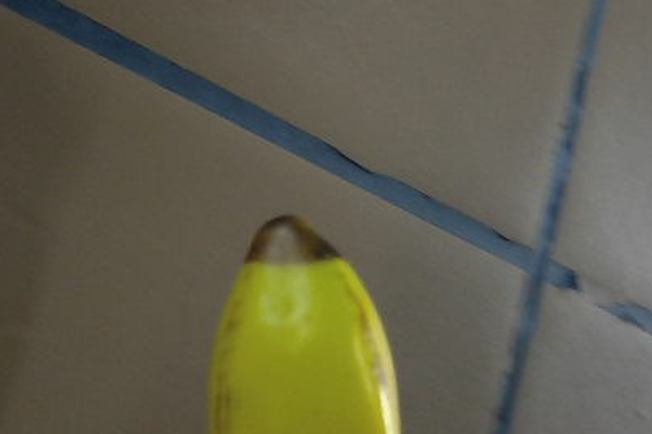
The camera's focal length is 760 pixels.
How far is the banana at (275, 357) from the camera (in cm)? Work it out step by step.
Actual size ≈ 3.1 cm
Opposite edges: (213, 357), (390, 357)
Size in the image = 390 - 213 = 177 px
Distance from the camera = focal length · actual size / size in the image = 760 · 3.1 / 177 = 13.3 cm
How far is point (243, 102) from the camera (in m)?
0.283
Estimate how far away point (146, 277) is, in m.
0.262
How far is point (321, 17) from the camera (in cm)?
30.0
